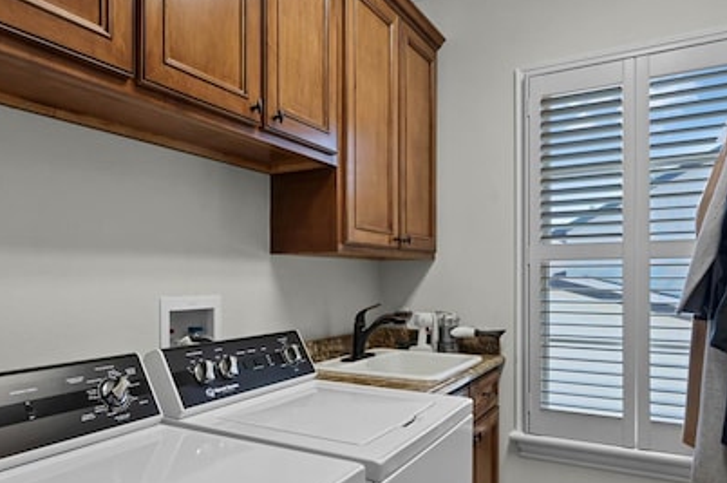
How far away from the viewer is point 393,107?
2375 millimetres

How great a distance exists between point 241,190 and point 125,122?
1.89 ft

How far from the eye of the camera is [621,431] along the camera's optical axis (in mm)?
2352

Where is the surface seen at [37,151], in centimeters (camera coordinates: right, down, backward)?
(-80, -22, -127)

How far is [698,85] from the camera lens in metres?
2.30

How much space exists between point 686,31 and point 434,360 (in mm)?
1741

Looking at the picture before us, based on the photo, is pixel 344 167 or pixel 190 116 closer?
pixel 190 116

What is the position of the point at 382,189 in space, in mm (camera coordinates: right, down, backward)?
(74, -218, -2270)

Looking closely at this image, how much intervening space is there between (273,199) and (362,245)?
391mm

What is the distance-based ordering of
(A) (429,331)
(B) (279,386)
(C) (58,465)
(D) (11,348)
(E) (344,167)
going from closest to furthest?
(C) (58,465)
(D) (11,348)
(B) (279,386)
(E) (344,167)
(A) (429,331)

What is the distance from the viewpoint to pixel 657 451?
2.28 m

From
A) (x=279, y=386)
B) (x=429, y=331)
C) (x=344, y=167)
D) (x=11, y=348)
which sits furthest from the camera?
(x=429, y=331)

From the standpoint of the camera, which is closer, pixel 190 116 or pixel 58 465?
pixel 58 465

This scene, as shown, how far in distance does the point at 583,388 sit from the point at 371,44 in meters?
1.75

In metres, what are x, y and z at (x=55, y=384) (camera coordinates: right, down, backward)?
(-0.63, 0.29, -1.04)

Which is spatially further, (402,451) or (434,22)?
(434,22)

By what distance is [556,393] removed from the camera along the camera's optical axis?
2491 mm

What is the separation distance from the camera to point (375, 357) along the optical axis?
8.01 ft

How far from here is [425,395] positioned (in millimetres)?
1566

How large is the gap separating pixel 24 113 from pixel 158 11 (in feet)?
1.36

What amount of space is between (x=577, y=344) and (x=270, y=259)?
1433 mm

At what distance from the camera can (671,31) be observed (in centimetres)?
238

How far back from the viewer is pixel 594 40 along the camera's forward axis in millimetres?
2518
